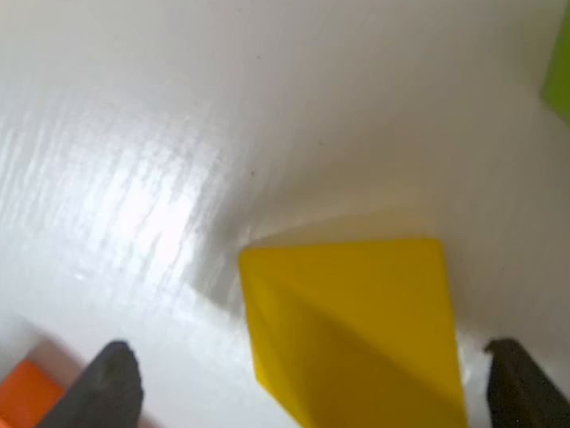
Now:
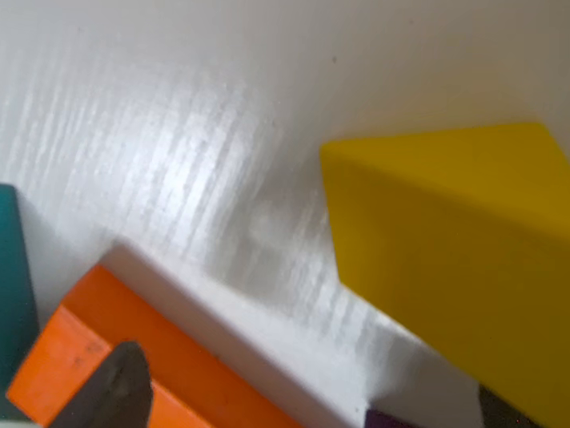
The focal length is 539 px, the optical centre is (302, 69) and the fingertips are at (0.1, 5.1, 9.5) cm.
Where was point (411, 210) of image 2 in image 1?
[311, 324]
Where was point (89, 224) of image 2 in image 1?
[18, 319]
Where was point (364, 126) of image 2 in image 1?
[281, 233]
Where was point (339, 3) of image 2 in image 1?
[256, 121]
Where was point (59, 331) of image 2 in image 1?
out of view
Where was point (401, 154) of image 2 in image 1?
[308, 265]
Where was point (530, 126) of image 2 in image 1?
[427, 242]
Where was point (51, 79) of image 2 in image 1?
out of view
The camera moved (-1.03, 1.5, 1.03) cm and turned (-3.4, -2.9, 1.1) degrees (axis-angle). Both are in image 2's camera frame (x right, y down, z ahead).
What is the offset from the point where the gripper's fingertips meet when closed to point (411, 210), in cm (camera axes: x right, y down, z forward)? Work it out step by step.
In image 1: (311, 324)
Lens distortion: small, but non-square pixels can throw off triangulation
Depth ≈ 8.5 cm
Right of the camera = (x − centre x) × depth ÷ focal length = (411 − 302) × 8.5 ÷ 539 = 1.7 cm
Down from the camera = (y − centre y) × depth ÷ focal length = (210 − 69) × 8.5 ÷ 539 = 2.2 cm
Offset = (right, down, depth) − fingertips = (1.7, 2.2, 8.5) − (0.1, 5.1, 9.5) = (1.6, -2.9, -1.0) cm
Between the fingers? no
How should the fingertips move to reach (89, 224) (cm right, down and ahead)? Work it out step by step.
In image 1: (18, 319)
Lens distortion: small, but non-square pixels can throw off triangulation
Depth ≈ 11.7 cm
Right of the camera ≈ -4.6 cm
Down from the camera ≈ 3.1 cm
Offset = (right, down, depth) − fingertips = (-4.6, 3.1, 11.7) − (0.1, 5.1, 9.5) = (-4.7, -2.0, 2.2) cm
Between the fingers? no
